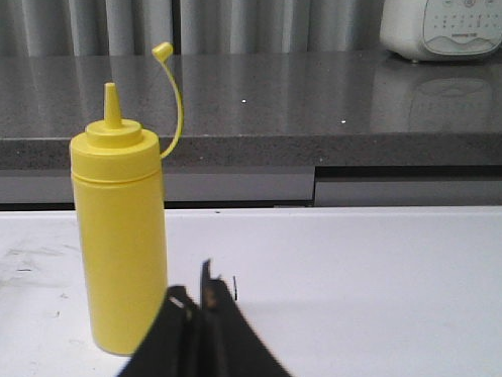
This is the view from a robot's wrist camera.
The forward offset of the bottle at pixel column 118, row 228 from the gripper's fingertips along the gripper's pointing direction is 20.5 cm.
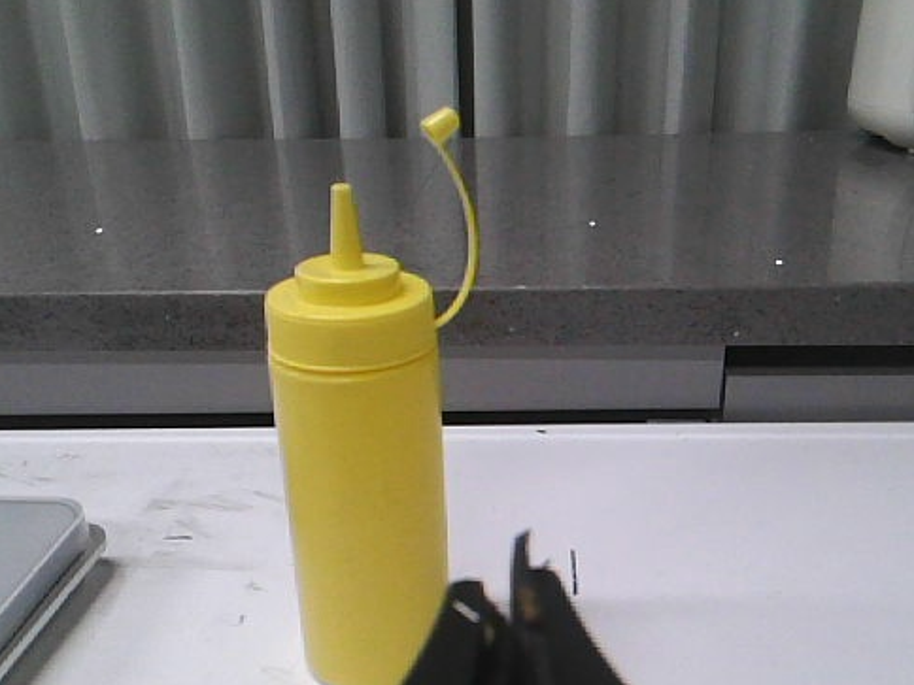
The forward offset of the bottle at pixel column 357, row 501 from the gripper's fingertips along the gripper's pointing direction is 20.6 cm.
